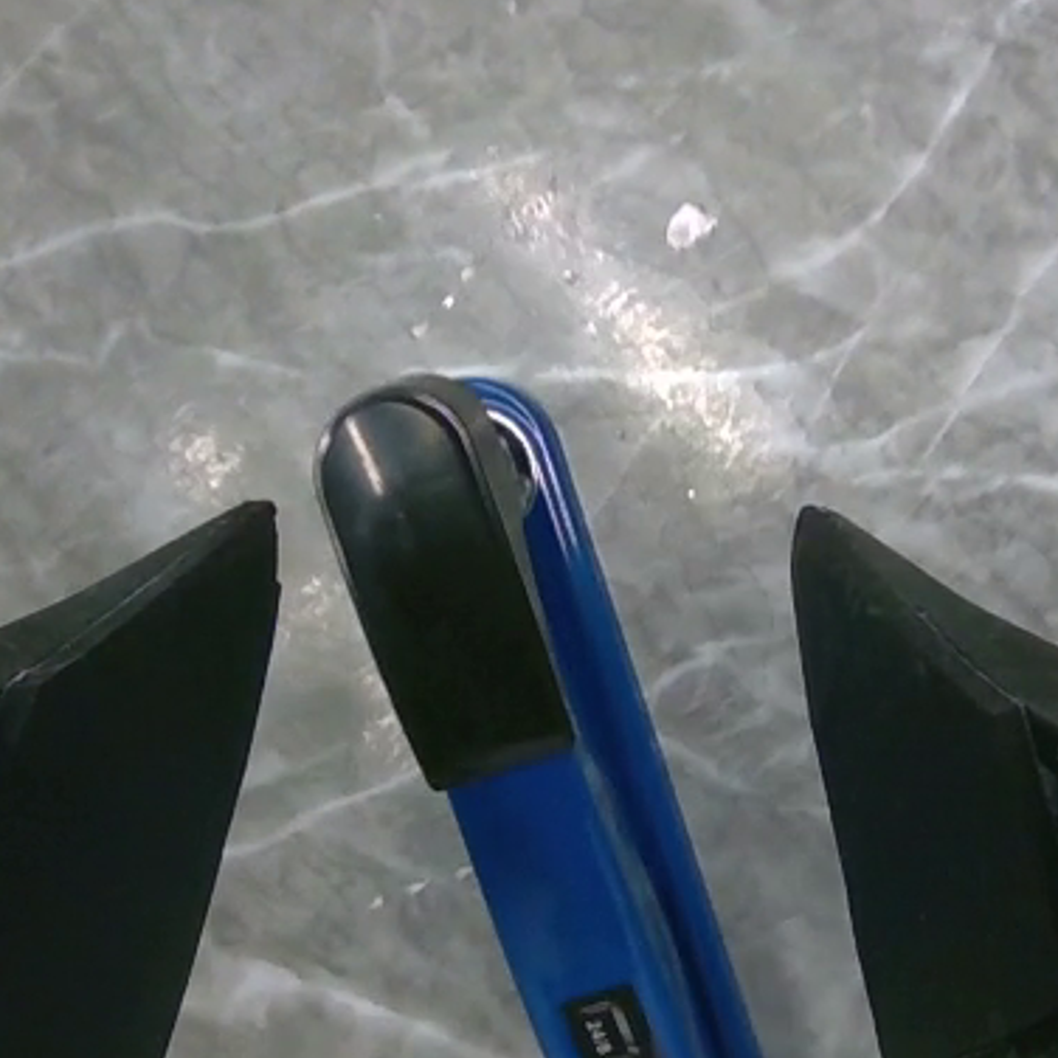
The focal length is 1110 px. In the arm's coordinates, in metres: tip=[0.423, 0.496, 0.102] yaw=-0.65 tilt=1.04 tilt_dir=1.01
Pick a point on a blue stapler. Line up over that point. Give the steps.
Blue stapler: pixel (445, 488)
Going straight down, the gripper lands at: (611, 550)
Offset right in the picture ≈ -0.017 m
Offset up in the picture ≈ 0.008 m
Picture right, in the arm's axes = (cos(yaw), sin(yaw)) = (cos(-0.65), sin(-0.65)) = (0.796, -0.605)
Picture up, in the arm's axes = (-sin(yaw), cos(yaw)) = (0.605, 0.796)
Move = offset right × picture right + offset up × picture up = -0.017 × (0.796, -0.605) + 0.008 × (0.605, 0.796) = (-0.009, 0.017) m
New position = tip + move = (0.423, 0.496) + (-0.009, 0.017) = (0.414, 0.513) m
Distance to move = √((-0.009)² + 0.017²) = 0.019 m
Lined up to begin with (within 0.02 m)? 0.019 < 0.02, so yes
